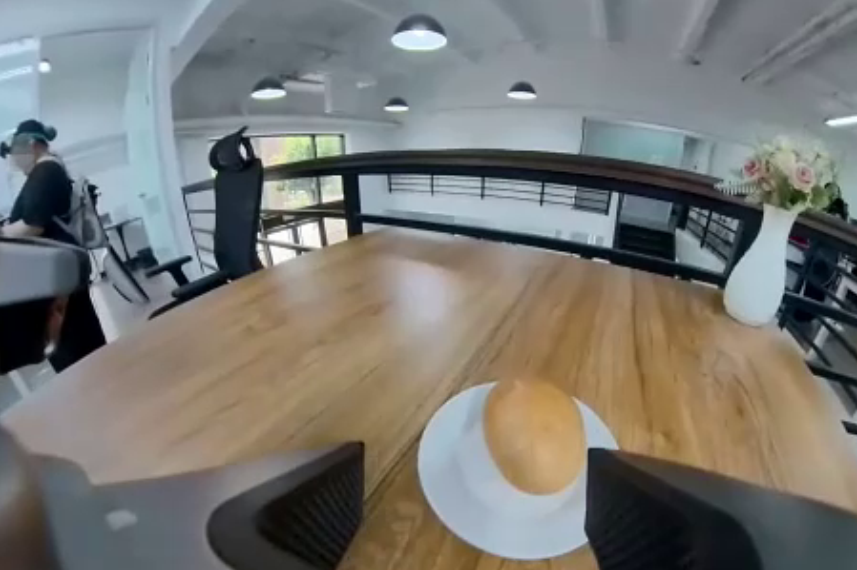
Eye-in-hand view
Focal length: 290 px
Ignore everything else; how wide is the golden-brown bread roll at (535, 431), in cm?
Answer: 6.4 centimeters.
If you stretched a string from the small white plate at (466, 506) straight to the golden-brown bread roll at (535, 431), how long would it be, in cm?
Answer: 7.0 centimeters.
